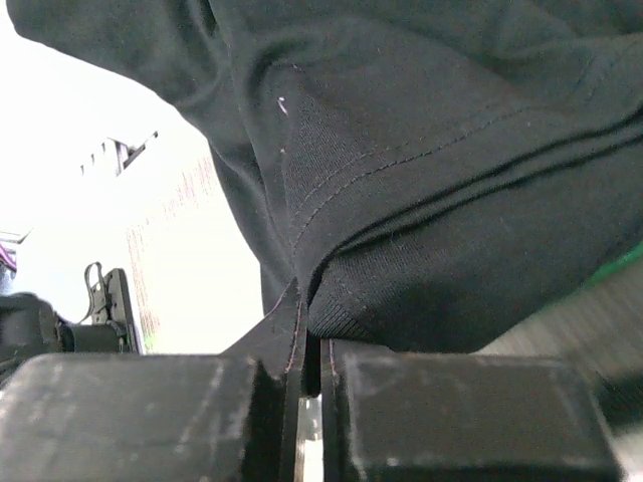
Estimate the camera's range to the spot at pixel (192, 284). approximately 0.418 m
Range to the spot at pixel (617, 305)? approximately 0.219 m
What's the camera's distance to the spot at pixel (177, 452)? approximately 0.031 m
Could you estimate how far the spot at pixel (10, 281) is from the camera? approximately 0.673 m
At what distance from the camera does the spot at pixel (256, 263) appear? approximately 0.372 m
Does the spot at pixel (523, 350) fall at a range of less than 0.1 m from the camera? no
